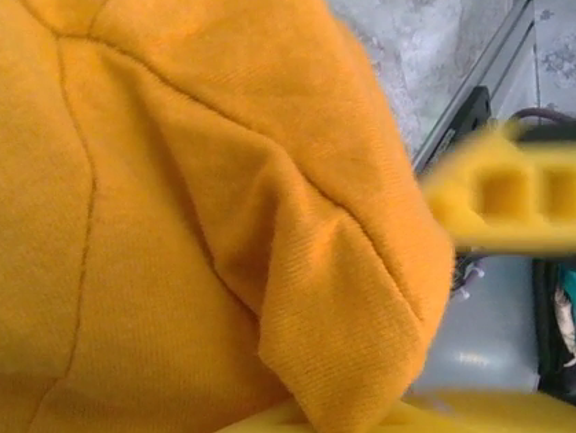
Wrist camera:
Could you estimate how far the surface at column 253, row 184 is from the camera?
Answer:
0.085 m
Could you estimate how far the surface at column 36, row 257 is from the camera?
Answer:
0.089 m
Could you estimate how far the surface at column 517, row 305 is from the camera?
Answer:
0.632 m
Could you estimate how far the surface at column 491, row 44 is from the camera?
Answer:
0.468 m
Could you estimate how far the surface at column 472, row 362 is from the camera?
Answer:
0.498 m
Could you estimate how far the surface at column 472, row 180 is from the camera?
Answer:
0.110 m
